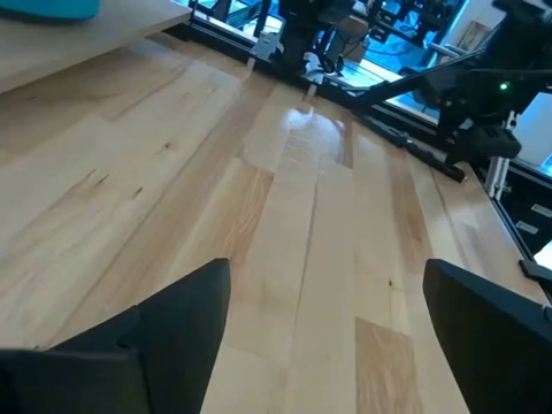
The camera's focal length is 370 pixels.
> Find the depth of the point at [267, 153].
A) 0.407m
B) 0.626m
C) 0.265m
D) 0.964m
A
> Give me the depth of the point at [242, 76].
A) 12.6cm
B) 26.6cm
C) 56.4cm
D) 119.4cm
C
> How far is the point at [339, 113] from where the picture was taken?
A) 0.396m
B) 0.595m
B
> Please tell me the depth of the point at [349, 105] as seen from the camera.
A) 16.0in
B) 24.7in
B
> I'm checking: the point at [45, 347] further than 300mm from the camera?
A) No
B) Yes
A
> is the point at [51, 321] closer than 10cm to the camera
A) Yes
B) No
B
